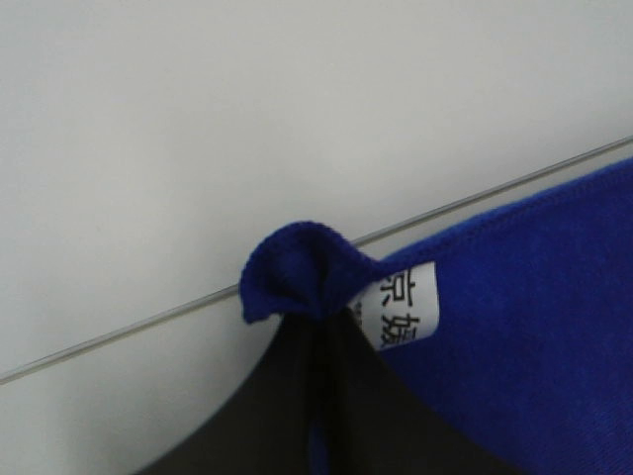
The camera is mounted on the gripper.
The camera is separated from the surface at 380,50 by 26.4 centimeters.
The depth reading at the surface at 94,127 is 23.5 centimeters.
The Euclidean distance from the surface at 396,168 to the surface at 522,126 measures 7.0 centimeters.
